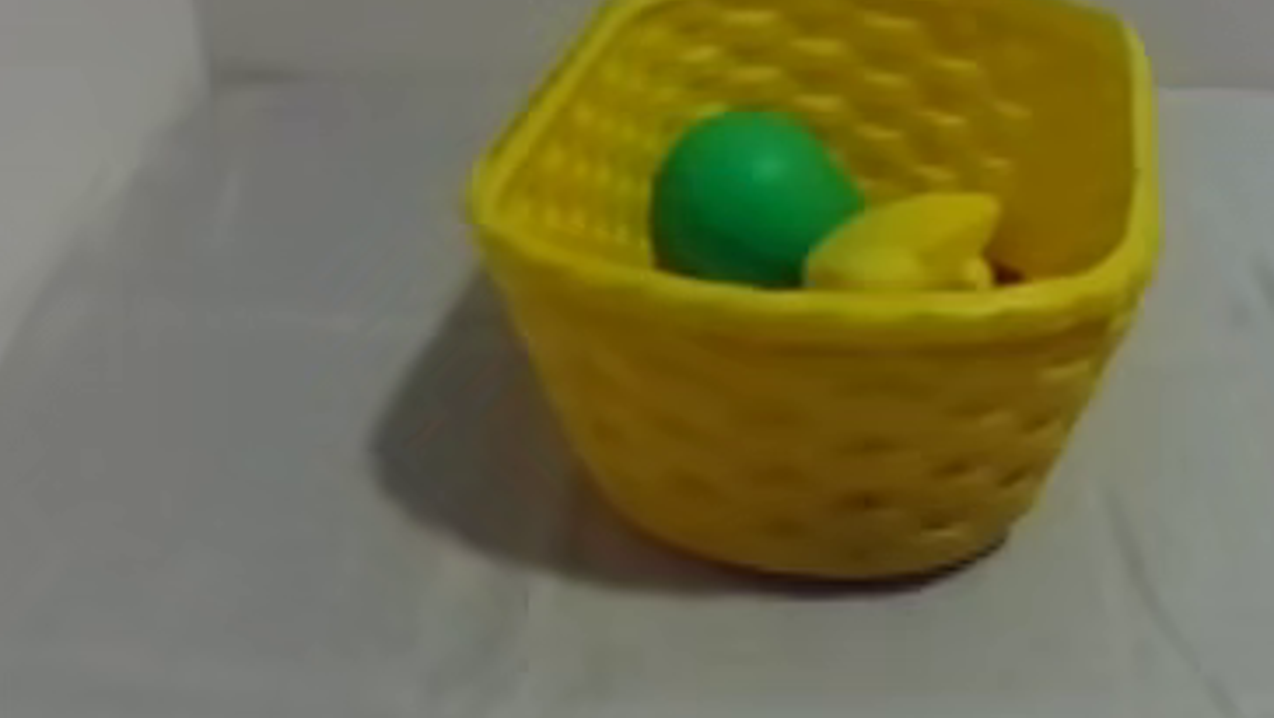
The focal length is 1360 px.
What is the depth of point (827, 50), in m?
0.50
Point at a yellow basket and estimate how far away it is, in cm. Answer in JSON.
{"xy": [827, 425], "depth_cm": 33.9}
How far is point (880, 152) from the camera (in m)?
0.51
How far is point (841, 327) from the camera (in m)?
0.32
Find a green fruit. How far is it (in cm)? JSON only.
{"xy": [754, 190], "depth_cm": 42.9}
